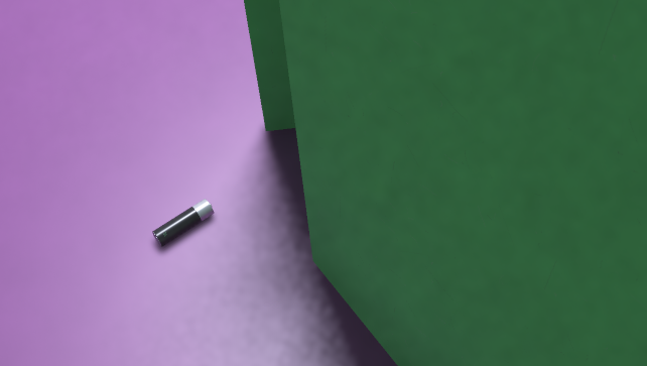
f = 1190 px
Which would the camera see as farther away: point (559, 78) or point (105, 144)? Answer in a sentence.
Answer: Point (105, 144) is more distant.
Which would the camera see as farther away: the battery at (182, 222) or point (409, 332)? Answer in a sentence.
Answer: The battery at (182, 222) is more distant.
Which would the camera see as farther away: point (603, 359) or point (297, 219)? Answer in a sentence.
Answer: Point (297, 219) is more distant.
Which would the camera see as farther away: point (339, 207) or point (282, 84)? Answer in a sentence.
Answer: Point (282, 84) is more distant.
So how far is the battery at (182, 222) from point (559, 78)? No need to be exact. Tell me briefly.
Answer: Around 54 cm.
